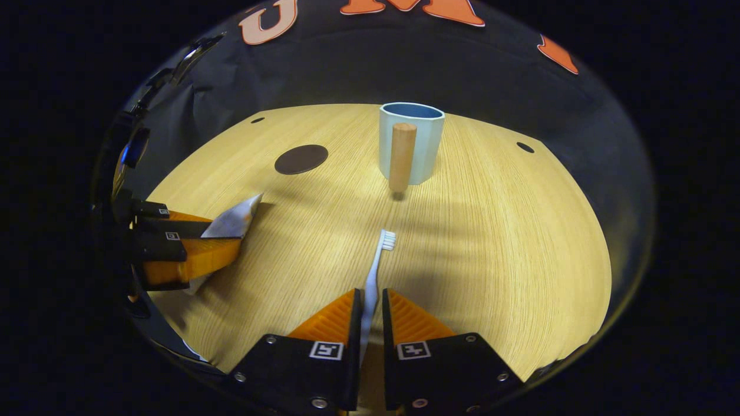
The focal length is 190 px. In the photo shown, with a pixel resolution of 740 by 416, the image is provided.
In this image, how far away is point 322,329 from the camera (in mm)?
82

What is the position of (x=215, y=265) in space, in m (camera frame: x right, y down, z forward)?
(-0.141, 0.058, 0.121)

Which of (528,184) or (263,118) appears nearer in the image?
(528,184)

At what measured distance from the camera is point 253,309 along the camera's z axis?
0.413ft

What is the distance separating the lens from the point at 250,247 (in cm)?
17.4

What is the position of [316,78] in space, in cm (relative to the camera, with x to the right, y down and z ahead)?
(-17.1, -47.3, 45.2)

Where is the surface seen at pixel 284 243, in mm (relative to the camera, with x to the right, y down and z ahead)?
(-88, 41, 178)

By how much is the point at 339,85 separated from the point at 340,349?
0.668 meters

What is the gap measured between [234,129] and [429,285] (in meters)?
0.744

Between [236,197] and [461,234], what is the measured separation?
305mm

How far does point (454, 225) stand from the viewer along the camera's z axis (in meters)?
0.189

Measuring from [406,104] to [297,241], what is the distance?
0.226m

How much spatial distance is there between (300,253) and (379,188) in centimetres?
12.8

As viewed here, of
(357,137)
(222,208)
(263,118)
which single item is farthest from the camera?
(263,118)

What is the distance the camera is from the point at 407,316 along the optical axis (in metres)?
0.097

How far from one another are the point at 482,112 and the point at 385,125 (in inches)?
18.02

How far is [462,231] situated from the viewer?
0.601 ft

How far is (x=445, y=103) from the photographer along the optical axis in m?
0.447

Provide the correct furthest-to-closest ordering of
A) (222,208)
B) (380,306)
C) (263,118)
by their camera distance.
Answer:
(263,118), (222,208), (380,306)

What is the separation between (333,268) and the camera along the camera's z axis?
0.159 m

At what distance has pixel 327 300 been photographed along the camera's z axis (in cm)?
13.8

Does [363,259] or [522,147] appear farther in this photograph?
[522,147]

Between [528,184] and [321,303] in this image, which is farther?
[528,184]
